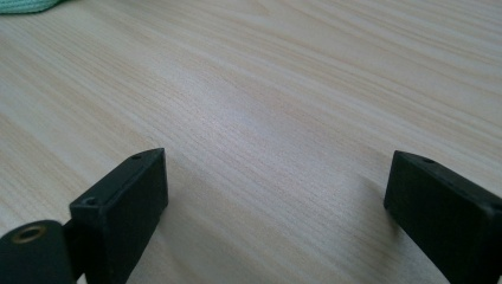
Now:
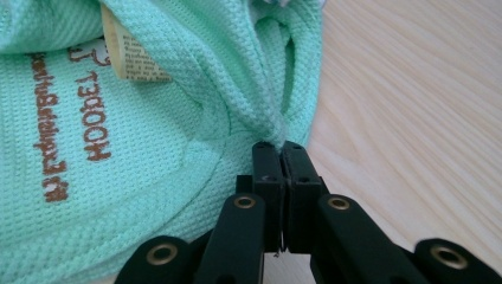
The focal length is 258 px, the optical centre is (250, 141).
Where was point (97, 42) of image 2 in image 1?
out of view
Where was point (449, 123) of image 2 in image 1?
out of view
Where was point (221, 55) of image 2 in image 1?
out of view
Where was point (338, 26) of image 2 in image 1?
out of view
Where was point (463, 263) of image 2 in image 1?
on the gripper
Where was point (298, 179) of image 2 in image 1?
on the gripper
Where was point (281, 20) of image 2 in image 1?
out of view
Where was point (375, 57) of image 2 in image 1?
out of view
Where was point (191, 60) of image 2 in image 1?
out of view
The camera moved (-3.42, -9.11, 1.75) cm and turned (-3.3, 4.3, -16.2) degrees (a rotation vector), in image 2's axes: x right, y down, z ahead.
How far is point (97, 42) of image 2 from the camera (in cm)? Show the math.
Match in image 1: out of view, so can't triangulate
Depth ≈ 11.7 cm
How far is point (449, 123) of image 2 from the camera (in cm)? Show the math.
Match in image 1: out of view, so can't triangulate
Depth ≈ 15.7 cm
